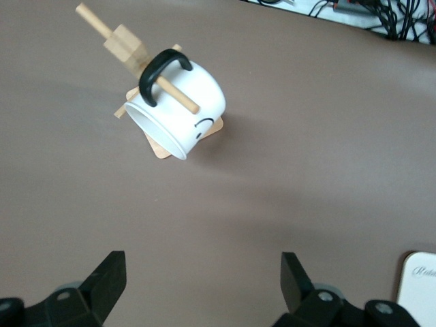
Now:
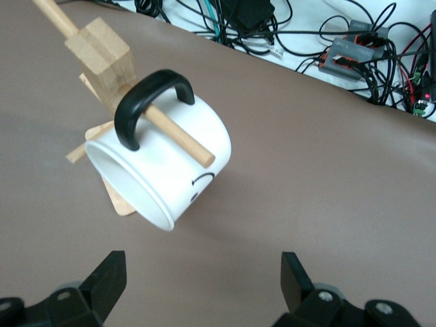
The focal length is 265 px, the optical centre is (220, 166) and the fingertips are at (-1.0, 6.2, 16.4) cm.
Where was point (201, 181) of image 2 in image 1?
[202, 124]
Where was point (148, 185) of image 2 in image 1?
[164, 129]
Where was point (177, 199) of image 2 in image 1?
[186, 138]
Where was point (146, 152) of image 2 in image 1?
[161, 106]
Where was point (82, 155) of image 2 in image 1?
[124, 112]
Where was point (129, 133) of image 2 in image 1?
[148, 95]
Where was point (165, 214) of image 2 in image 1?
[179, 149]
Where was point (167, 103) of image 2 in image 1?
[173, 71]
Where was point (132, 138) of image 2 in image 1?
[151, 99]
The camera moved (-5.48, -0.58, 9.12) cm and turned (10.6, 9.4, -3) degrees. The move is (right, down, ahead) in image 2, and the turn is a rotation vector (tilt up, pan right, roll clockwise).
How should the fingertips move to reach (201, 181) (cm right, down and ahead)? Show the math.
Same point in image 1: (202, 124)
Lens distortion: small
With the camera's turn undone = (202, 124) rotated by (-10.6, -9.4, 3) degrees = (159, 171)
Parallax in x = 159 - 201 = -42 px
Pixels from centre = 159 - 220 = -61 px
Depth = (focal length × move right - pixels from centre × move ahead) / parallax = (265 × (-5.48) - (-61) × 9.12) / (-42) = (-1452.2 - (-556.32)) / (-42) = -895.88 / (-42) = 21.3 cm
Right of the camera = (x - centre x) × depth / focal length = (201 - 220) × 21.3 / 265 = -1.5 cm
Down from the camera = (y - centre y) × depth / focal length = (181 - 166) × 21.3 / 265 = 1.2 cm
From the fingertips = (right, down, depth) - fingertips = (-1.5, 1.2, 21.3) - (-1.0, 6.2, 16.4) = (-0.5, -5.0, 4.9) cm
Is that point where the fingertips would close? no
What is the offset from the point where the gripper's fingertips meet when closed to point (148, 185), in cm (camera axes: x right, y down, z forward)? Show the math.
Same point in image 1: (164, 129)
Lens distortion: small
With the camera's turn undone = (164, 129) rotated by (-10.6, -9.4, 3) degrees = (118, 174)
Parallax in x = 118 - 148 = -30 px
Pixels from centre = 118 - 220 = -102 px
Depth = (focal length × move right - pixels from centre × move ahead) / parallax = (265 × (-5.48) - (-102) × 9.12) / (-30) = (-1452.2 - (-930.24)) / (-30) = -521.96 / (-30) = 17.4 cm
Right of the camera = (x - centre x) × depth / focal length = (148 - 220) × 17.4 / 265 = -4.7 cm
Down from the camera = (y - centre y) × depth / focal length = (185 - 166) × 17.4 / 265 = 1.2 cm
From the fingertips = (right, down, depth) - fingertips = (-4.7, 1.2, 17.4) - (-1.0, 6.2, 16.4) = (-3.7, -5.0, 1.0) cm
Is that point where the fingertips would close? no
